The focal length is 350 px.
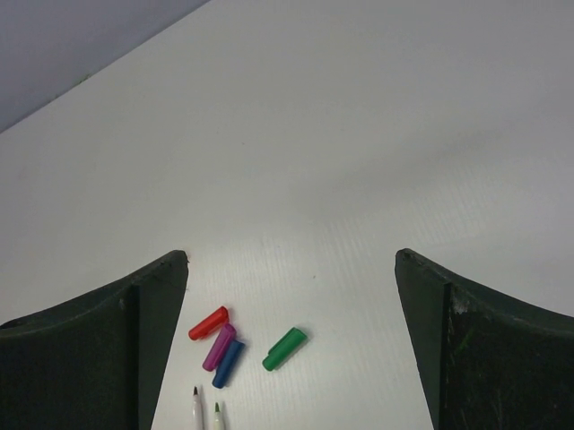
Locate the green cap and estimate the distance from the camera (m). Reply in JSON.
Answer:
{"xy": [284, 348], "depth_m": 0.276}

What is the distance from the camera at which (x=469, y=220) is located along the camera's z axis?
10.07 inches

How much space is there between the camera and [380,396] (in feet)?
0.80

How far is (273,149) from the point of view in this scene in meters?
0.35

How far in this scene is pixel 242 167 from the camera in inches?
14.21

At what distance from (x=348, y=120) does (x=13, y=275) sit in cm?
48.6

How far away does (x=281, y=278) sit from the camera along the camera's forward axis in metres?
0.30

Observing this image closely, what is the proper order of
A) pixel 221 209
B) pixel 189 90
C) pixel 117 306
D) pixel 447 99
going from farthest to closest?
pixel 189 90
pixel 221 209
pixel 447 99
pixel 117 306

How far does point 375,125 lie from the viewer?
31.1 cm

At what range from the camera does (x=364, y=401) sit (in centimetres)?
24.8

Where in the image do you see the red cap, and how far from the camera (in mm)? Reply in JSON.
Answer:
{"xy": [208, 323], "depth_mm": 312}

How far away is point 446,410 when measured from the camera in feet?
0.33

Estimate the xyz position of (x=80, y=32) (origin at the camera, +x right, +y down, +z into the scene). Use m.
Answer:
(-0.320, -0.281, 0.522)

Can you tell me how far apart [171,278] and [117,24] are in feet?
1.80

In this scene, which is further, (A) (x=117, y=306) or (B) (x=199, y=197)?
(B) (x=199, y=197)

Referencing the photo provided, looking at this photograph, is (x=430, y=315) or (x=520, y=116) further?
(x=520, y=116)

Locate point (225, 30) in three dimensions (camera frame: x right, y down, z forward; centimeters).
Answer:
(-8.5, -24.1, 44.3)

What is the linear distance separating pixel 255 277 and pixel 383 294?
114mm

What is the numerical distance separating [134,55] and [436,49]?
1.400ft
